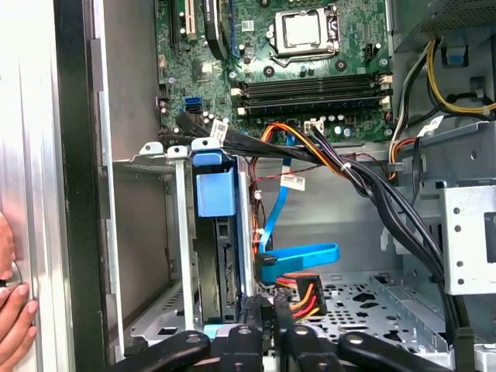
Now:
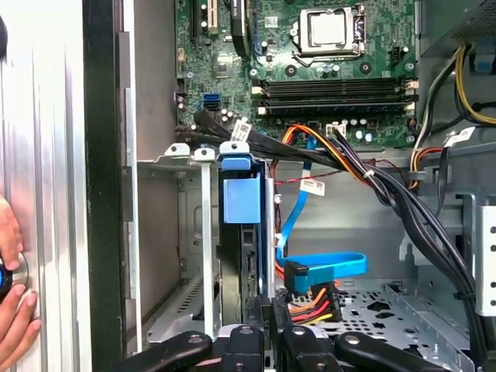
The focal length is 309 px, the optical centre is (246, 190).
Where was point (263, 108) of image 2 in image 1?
[243, 109]
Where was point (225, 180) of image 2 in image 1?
[197, 176]
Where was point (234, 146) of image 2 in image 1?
[205, 143]
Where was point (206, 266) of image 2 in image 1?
[184, 259]
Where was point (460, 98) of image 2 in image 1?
[433, 90]
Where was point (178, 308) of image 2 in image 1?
[164, 306]
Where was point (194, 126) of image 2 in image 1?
[177, 129]
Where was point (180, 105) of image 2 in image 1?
[163, 110]
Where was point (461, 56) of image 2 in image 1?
[431, 49]
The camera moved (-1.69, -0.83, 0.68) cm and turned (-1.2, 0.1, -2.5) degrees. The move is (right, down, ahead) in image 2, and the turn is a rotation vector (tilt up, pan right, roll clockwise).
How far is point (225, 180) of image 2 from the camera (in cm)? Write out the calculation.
Match in image 1: (197, 176)
Lens distortion: small
Without the rotation = (197, 176) rotated by (1.2, -0.1, 2.5) degrees = (197, 167)
Shift in x = 197 - 225 = -28 px
Pixels from centre = 197 - 246 = -49 px
Depth = (focal length × move right - pixels from centre × move ahead) / shift = (309 × (-1.69) - (-49) × 0.68) / (-28) = (-522.21 - (-33.32)) / (-28) = -488.89 / (-28) = 17.5 cm
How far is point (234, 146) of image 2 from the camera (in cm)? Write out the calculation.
Match in image 1: (205, 143)
Lens distortion: small
Without the rotation = (205, 143) rotated by (1.2, -0.1, 2.5) degrees = (207, 135)
Shift in x = 207 - 234 = -27 px
Pixels from centre = 207 - 246 = -39 px
Depth = (focal length × move right - pixels from centre × move ahead) / shift = (309 × (-1.69) - (-39) × 0.68) / (-27) = (-522.21 - (-26.52)) / (-27) = -495.69 / (-27) = 18.4 cm
